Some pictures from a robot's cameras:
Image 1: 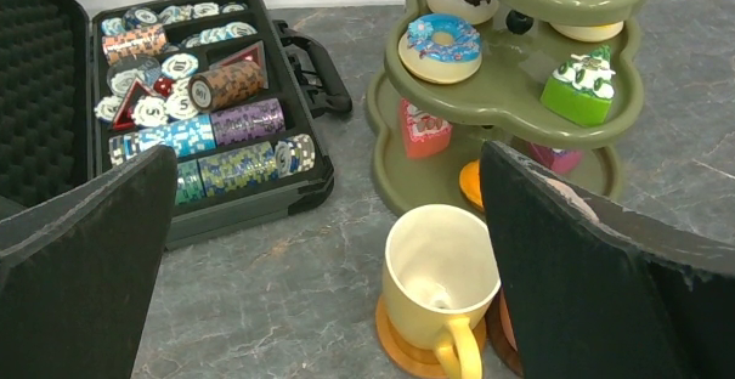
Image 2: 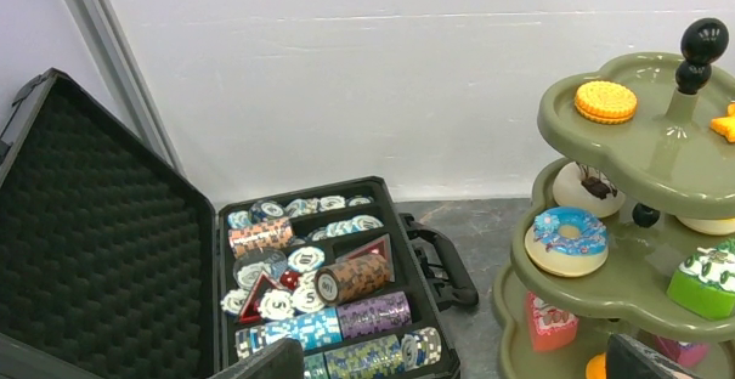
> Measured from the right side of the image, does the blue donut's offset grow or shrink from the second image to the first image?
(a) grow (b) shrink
a
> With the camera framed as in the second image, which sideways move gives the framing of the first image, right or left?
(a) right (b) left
a
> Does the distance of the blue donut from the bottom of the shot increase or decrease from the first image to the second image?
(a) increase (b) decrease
b
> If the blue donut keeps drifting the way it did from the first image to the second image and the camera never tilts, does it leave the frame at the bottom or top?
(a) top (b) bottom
b
